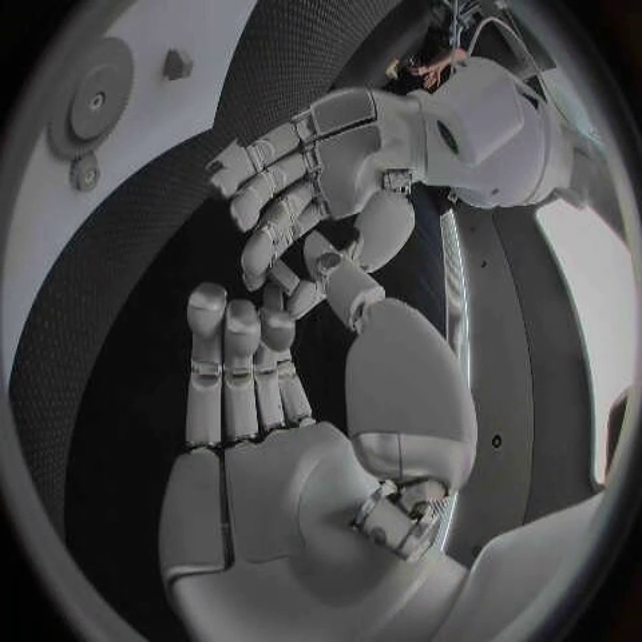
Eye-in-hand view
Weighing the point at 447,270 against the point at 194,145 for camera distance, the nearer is the point at 194,145.
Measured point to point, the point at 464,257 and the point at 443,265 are 1.1 feet apart.
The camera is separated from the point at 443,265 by 7.1 feet.
